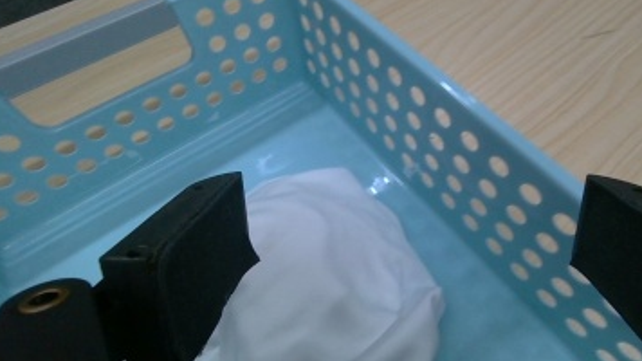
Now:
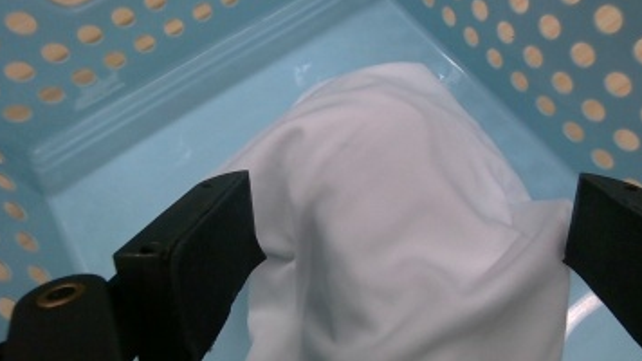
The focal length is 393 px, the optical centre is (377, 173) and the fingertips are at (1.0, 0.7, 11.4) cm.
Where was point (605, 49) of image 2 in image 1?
[473, 162]
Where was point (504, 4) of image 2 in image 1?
[404, 122]
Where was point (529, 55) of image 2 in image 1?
[428, 161]
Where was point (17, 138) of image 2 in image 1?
out of view
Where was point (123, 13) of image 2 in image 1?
[96, 129]
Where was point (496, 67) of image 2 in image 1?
[410, 168]
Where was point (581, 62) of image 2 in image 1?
[461, 169]
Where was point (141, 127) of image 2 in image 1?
[106, 222]
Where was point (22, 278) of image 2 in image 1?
out of view
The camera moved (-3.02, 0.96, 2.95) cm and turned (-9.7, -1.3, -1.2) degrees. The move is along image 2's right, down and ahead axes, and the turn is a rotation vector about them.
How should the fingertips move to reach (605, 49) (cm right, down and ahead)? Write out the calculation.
In image 1: (473, 162)
Lens distortion: small
With the camera's turn undone = (473, 162) rotated by (9.7, 1.3, 1.2) degrees = (485, 96)
Shift in x = 485 − 605 = -120 px
Pixels from centre = 485 − 377 = 108 px
Depth = (focal length × move right − pixels from centre × move ahead) / shift = (393 × (-3.02) − 108 × 2.95) / (-120) = (-1186.86 − 318.6) / (-120) = -1505.46 / (-120) = 12.5 cm
Right of the camera = (x − centre x) × depth / focal length = (605 − 377) × 12.5 / 393 = 7.3 cm
Down from the camera = (y − centre y) × depth / focal length = (49 − 173) × 12.5 / 393 = -3.9 cm
From the fingertips = (right, down, depth) − fingertips = (7.3, -3.9, 12.5) − (1.0, 0.7, 11.4) = (6.3, -4.6, 1.1) cm
Between the fingers? no
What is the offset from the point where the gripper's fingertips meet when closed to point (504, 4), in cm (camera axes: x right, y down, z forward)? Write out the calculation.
In image 1: (404, 122)
Lens distortion: small
With the camera's turn undone = (404, 122) rotated by (9.7, 1.3, 1.2) degrees = (416, 53)
Shift in x = 416 − 504 = -88 px
Pixels from centre = 416 − 377 = 39 px
Depth = (focal length × move right − pixels from centre × move ahead) / shift = (393 × (-3.02) − 39 × 2.95) / (-88) = (-1186.86 − 115.05) / (-88) = -1301.91 / (-88) = 14.8 cm
Right of the camera = (x − centre x) × depth / focal length = (504 − 377) × 14.8 / 393 = 4.8 cm
Down from the camera = (y − centre y) × depth / focal length = (4 − 173) × 14.8 / 393 = -6.4 cm
From the fingertips = (right, down, depth) − fingertips = (4.8, -6.4, 14.8) − (1.0, 0.7, 11.4) = (3.8, -7.1, 3.4) cm
Between the fingers? no
